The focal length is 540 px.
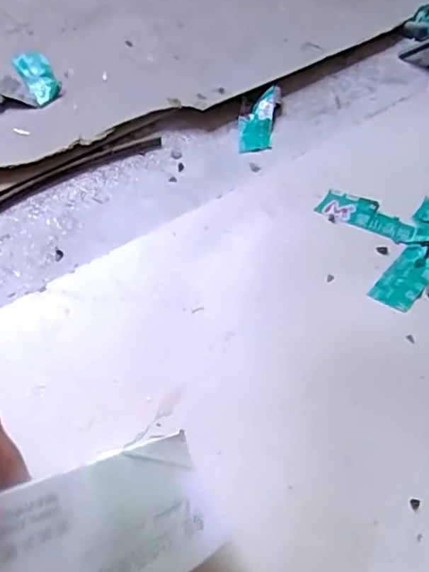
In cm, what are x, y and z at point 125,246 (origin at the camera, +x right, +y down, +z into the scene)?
(-9.4, -3.8, 56.5)

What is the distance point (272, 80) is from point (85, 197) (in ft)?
0.972

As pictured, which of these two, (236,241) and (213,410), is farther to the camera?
(236,241)

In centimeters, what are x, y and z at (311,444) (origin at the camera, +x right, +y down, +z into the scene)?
(8.4, 14.0, 45.7)

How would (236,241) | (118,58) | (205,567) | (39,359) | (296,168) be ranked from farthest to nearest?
(118,58)
(296,168)
(236,241)
(39,359)
(205,567)

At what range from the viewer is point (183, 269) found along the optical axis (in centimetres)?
55.6

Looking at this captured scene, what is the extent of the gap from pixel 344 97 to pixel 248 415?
47.4cm

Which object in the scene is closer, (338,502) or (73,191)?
(338,502)

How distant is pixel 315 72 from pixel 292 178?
212mm

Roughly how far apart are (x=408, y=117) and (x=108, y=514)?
25.39 inches

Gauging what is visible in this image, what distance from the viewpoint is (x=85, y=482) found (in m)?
0.302

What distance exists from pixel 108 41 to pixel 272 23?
0.240 meters

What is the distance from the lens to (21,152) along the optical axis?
1.993ft

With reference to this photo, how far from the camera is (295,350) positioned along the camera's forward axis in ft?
1.676

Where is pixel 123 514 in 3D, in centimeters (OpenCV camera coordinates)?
(-5.6, 14.1, 31.2)

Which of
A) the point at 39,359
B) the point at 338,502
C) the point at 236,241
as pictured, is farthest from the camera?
the point at 236,241

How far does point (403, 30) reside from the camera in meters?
0.842

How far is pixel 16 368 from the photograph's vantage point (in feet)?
1.557

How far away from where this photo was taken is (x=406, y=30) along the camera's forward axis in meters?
0.844

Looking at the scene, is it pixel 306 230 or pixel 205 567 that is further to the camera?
pixel 306 230

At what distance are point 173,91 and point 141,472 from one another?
19.82 inches

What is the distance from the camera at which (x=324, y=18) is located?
835 millimetres

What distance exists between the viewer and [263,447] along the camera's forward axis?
1.482 ft
